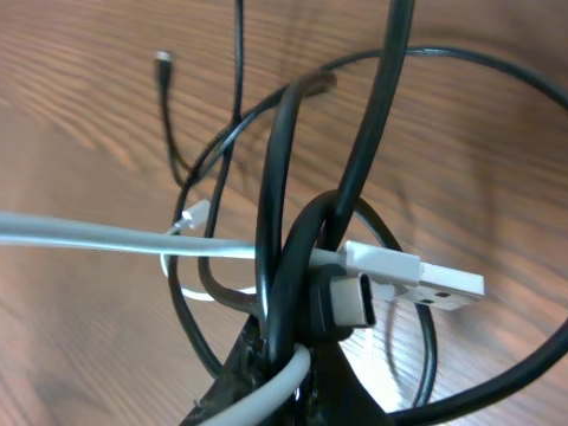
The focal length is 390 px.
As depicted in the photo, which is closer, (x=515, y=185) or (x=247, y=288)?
(x=515, y=185)

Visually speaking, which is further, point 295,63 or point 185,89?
point 185,89

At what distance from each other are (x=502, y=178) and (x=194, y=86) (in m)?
0.21

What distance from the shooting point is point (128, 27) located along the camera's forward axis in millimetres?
330

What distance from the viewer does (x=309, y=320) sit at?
3.62 inches

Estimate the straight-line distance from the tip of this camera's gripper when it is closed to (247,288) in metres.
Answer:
0.16

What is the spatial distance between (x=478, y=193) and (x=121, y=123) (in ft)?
0.91

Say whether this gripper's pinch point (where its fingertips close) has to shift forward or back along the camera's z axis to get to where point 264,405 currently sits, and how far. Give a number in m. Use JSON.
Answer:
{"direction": "back", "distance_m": 0.034}

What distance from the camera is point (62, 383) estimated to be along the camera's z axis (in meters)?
0.33

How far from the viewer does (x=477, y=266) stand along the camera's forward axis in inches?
7.49

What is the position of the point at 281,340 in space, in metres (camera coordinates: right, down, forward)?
(-0.001, 0.028, 0.086)

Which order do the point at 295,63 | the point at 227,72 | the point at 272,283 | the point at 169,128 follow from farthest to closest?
the point at 169,128, the point at 227,72, the point at 295,63, the point at 272,283

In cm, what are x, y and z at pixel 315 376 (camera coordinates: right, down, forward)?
(0.5, 2.9, 6.7)

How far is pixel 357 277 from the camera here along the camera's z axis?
0.308 ft

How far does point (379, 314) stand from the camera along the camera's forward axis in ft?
0.69

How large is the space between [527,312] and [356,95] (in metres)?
0.14

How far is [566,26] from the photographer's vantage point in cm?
18.2

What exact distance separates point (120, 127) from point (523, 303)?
0.31 m

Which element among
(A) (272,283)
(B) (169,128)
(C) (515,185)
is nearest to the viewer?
(A) (272,283)

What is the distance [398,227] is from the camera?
209mm

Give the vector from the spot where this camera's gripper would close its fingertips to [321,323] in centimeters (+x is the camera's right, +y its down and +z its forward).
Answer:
(1.1, -0.8, -0.5)

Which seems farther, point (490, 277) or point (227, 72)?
point (227, 72)

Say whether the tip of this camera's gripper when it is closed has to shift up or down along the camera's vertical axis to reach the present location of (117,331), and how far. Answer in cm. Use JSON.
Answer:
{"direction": "down", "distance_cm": 6.0}

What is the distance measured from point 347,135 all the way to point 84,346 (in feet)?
0.90

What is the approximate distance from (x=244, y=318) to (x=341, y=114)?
14.2 cm

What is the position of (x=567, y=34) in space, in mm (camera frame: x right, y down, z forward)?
(133, -84, 181)

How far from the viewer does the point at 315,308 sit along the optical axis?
0.304ft
